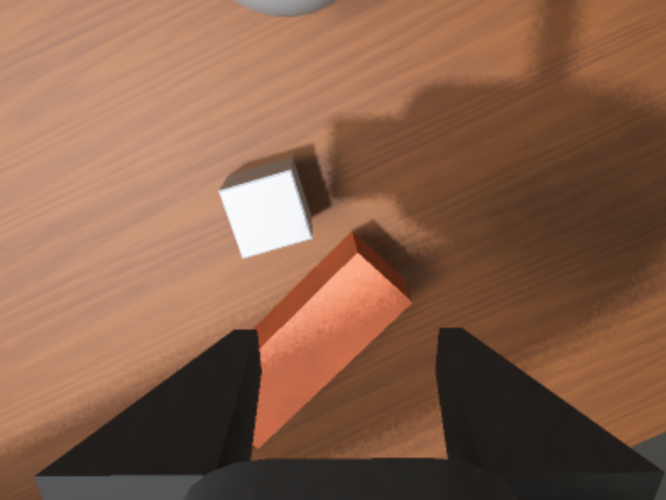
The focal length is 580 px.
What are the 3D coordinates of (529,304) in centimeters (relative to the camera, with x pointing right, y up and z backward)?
(9.7, -2.7, -28.3)

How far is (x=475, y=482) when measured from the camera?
3.17 inches

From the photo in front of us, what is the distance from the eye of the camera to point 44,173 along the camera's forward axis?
0.822 feet

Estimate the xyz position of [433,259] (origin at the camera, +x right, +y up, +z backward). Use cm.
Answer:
(4.8, -0.4, -27.2)

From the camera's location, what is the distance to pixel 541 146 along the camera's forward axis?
0.256 meters

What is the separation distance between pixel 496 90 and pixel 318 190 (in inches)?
3.54

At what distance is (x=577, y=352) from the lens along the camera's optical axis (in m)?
0.293

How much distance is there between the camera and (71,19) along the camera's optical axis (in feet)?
0.753

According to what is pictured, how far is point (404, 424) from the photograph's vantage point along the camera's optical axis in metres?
0.303

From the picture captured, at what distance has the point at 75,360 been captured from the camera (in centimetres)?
28.2

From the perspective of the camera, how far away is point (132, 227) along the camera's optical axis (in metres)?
0.260

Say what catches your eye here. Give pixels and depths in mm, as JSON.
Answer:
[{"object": "block", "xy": [267, 206], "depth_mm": 229}]
